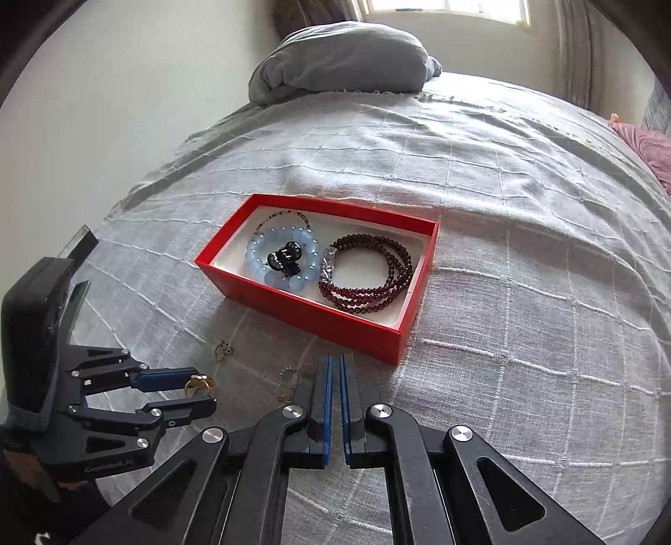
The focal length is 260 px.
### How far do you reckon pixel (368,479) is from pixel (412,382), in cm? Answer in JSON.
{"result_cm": 7.3}

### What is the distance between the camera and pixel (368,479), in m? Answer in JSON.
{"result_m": 0.134}

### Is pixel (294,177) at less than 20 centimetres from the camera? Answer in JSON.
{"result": false}

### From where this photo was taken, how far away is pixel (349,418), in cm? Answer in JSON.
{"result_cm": 7.6}

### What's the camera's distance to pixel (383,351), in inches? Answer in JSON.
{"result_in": 6.3}

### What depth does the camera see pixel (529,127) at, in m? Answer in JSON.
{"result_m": 0.365}

